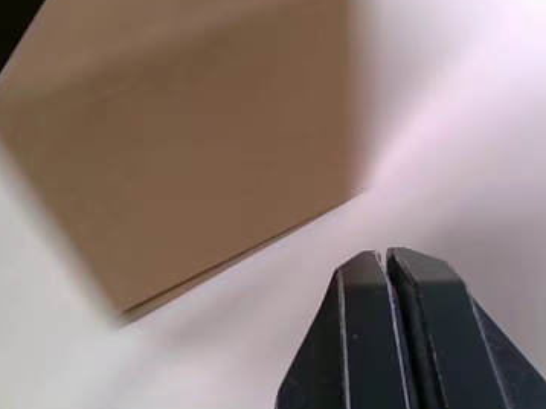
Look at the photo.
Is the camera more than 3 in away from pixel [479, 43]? Yep.
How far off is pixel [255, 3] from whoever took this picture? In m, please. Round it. Approximately 0.10 m.
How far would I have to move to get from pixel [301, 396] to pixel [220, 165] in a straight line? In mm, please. Approximately 61 mm.
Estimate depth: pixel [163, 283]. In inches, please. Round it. Approximately 5 in.
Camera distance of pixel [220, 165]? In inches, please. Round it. Approximately 5 in.
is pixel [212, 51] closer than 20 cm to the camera Yep.
